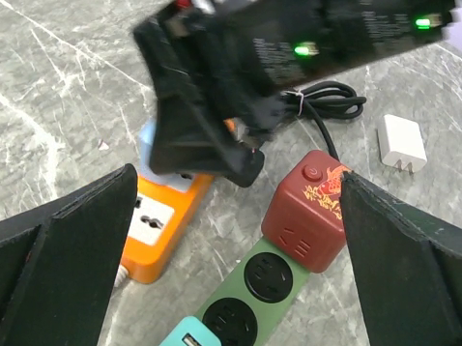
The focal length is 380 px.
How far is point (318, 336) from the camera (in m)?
0.28
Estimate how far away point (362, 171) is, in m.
0.41
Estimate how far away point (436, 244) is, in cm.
7.8
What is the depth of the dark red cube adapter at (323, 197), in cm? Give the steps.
Physical size ≈ 7.5 cm
Edge pixels: (285, 252), (346, 167)
Size in the image = √((346 - 285)² + (252 - 167)²) = 105 px
Depth = focal length · physical size / size in the image = 380 · 7.5 / 105 = 27.1 cm
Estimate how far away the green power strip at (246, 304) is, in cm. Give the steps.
Physical size ≈ 4.6 cm
Edge pixels: (220, 285), (275, 326)
Size in the image = √((275 - 220)² + (326 - 285)²) = 69 px
Depth = focal length · physical size / size in the image = 380 · 4.6 / 69 = 25.3 cm
